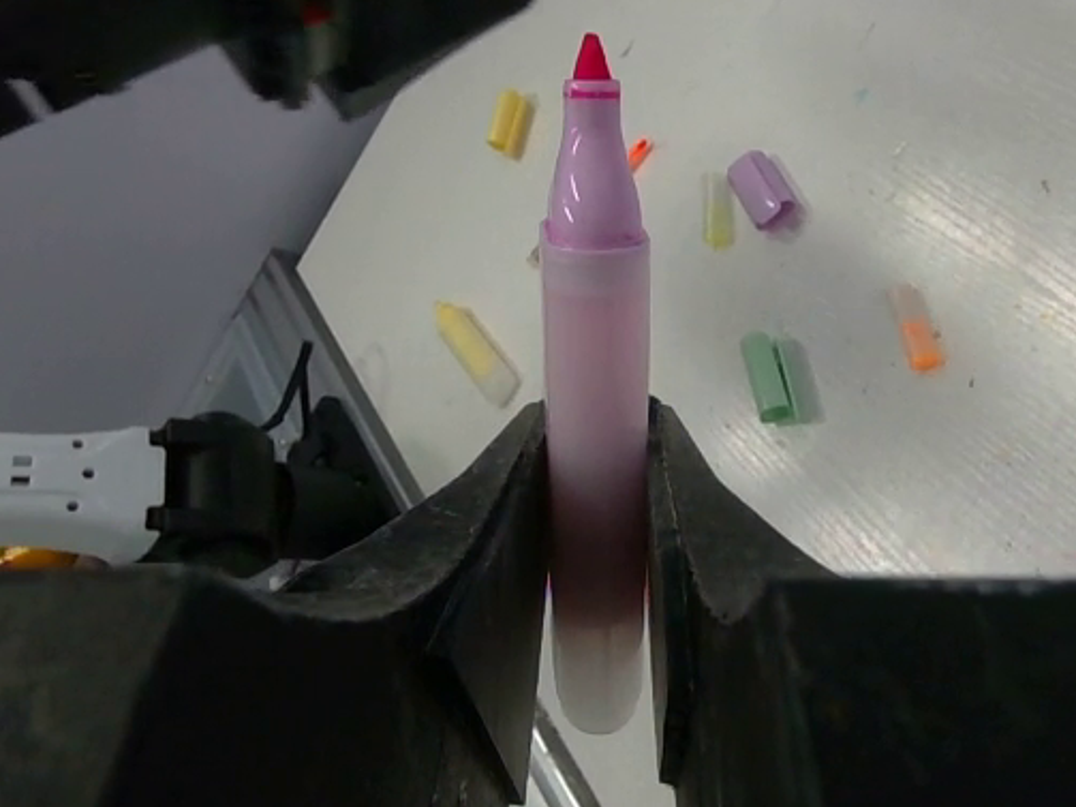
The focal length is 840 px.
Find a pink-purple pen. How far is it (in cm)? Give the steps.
Location: (595, 247)
Edge pixels: (546, 383), (647, 383)
Size in the image = 647 − 546 = 101 px
Physical size ≈ 1.4 cm
Depth = focal length × physical size ÷ size in the image = 840 × 1.4 ÷ 101 = 11.6 cm
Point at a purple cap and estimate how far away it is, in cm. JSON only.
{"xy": [756, 178], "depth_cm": 43.2}
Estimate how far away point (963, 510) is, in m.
0.340
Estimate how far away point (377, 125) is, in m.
0.753
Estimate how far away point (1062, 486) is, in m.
0.318
